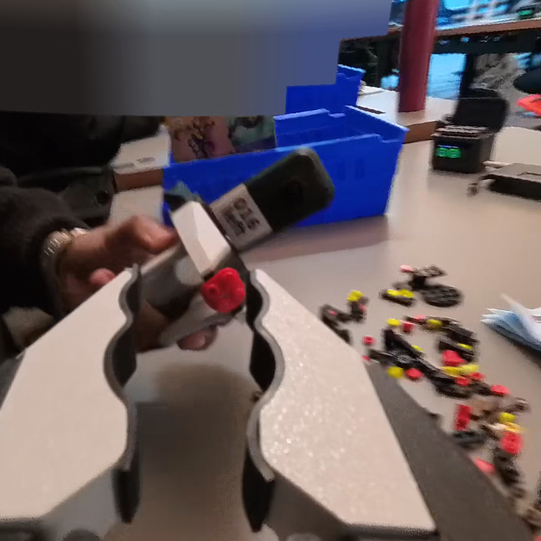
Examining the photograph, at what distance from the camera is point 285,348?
0.10 meters

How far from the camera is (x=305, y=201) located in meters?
0.31

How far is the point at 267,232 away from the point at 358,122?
0.43 m

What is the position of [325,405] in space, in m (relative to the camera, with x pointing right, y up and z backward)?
(0.010, -0.026, -0.083)

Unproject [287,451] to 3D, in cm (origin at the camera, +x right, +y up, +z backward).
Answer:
(0.2, -3.1, -7.2)

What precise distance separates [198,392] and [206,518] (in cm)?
10.1

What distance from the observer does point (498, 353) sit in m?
0.34

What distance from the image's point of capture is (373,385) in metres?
0.09

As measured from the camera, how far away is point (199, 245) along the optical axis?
6.93 inches

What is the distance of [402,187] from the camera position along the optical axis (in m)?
0.68

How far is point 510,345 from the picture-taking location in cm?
34.9

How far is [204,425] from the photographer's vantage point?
28.1 cm

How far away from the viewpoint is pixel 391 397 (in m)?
0.09

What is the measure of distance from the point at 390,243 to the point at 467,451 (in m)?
0.29

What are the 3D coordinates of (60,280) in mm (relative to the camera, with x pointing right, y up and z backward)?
(-162, -8, -309)
